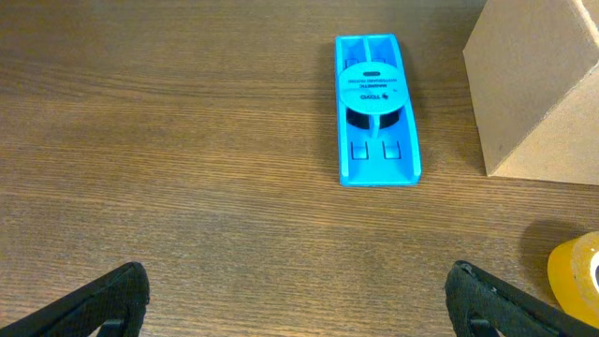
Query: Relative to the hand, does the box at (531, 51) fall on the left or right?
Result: Going by the photo, right.
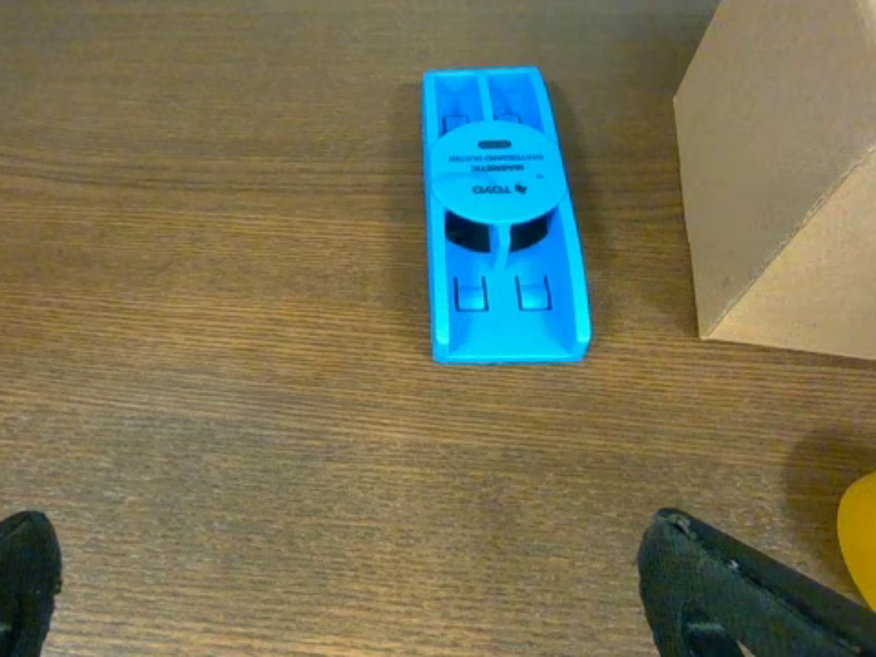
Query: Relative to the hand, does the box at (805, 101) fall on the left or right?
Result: Going by the photo, right.
